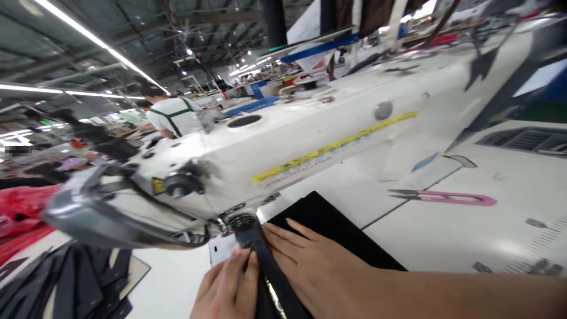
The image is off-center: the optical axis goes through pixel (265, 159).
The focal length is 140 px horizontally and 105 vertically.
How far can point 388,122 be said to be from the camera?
0.411 feet

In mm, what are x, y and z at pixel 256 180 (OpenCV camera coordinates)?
(-7, 22, 108)

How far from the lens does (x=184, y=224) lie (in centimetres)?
10.9

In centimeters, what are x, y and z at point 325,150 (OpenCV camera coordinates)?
(5.1, -1.0, 11.7)

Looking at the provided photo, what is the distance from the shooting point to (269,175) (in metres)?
0.11

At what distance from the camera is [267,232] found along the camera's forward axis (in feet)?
0.69

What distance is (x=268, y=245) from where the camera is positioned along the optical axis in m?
0.19

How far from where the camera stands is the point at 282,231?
0.676 ft

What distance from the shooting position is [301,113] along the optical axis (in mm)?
104

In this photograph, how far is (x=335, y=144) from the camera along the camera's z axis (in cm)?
11.8

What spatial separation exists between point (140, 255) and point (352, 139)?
43.6 cm

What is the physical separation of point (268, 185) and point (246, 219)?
2.08 inches

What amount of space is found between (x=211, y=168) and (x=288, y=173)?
0.06 m

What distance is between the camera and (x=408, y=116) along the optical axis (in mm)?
131

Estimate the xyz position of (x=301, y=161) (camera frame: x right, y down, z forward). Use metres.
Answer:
(0.030, 0.002, 0.114)
